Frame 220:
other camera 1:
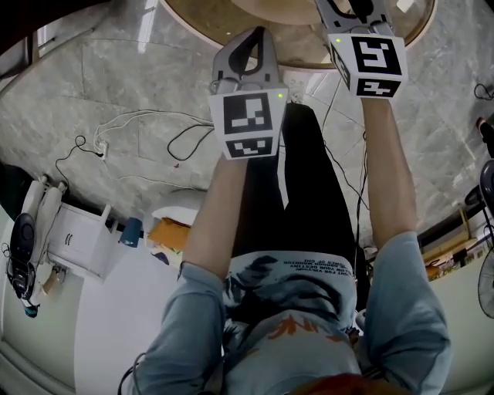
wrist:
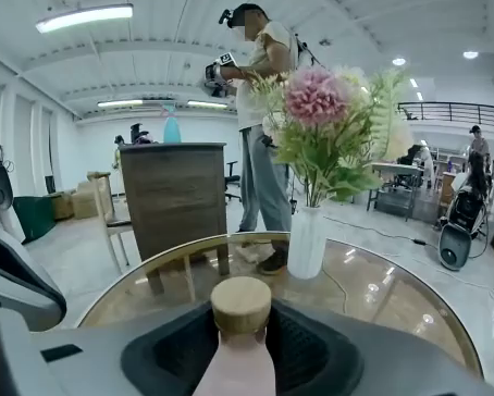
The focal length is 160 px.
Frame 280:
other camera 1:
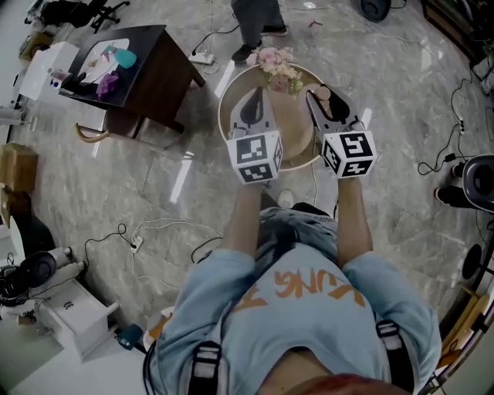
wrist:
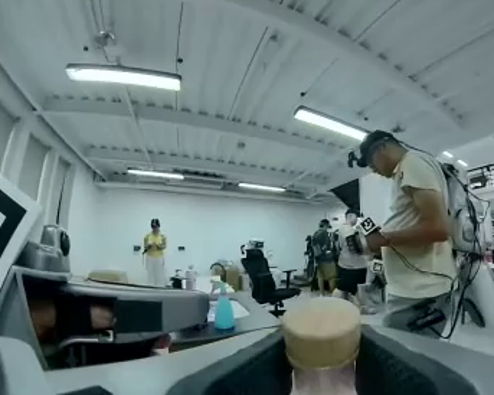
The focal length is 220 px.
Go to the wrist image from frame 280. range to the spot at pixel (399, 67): 65.1 inches.
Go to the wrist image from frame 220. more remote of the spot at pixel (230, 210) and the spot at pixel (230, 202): The spot at pixel (230, 202).
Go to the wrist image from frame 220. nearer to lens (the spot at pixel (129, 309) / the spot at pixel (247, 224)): The spot at pixel (129, 309).
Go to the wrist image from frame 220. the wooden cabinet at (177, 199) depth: 28.4 inches.
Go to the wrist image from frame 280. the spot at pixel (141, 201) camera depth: 217.0 inches.
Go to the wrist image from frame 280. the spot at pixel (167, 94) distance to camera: 107.8 inches.
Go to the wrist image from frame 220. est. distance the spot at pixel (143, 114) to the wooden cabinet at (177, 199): 203.9 inches.
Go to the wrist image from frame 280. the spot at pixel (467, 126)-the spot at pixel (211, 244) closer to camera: The spot at pixel (467, 126).
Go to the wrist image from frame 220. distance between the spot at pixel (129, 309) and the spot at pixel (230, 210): 85.9 inches.
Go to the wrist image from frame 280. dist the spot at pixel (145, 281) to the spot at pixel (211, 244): 73.7 inches.
